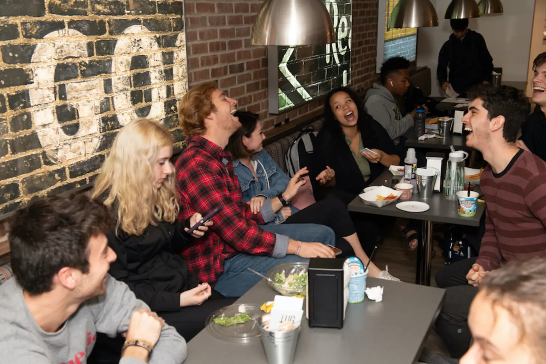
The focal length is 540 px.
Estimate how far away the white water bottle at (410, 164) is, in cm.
322.3
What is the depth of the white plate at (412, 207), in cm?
290.8
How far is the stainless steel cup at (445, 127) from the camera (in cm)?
441.0
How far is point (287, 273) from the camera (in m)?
2.041
